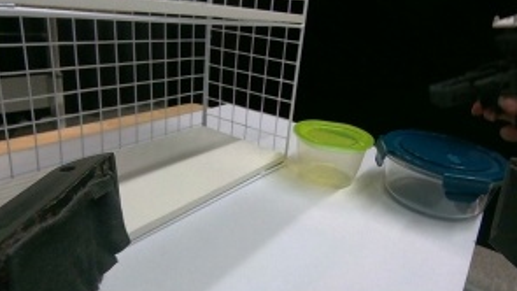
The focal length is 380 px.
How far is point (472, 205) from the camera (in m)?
0.438
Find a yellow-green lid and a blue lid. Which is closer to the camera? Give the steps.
Yellow-green lid: at (342, 142), depth ≈ 48.7 cm
Blue lid: at (468, 167), depth ≈ 41.9 cm
Depths: 41.9 < 48.7
Answer: blue lid
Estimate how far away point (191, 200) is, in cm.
38.6
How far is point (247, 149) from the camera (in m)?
0.531
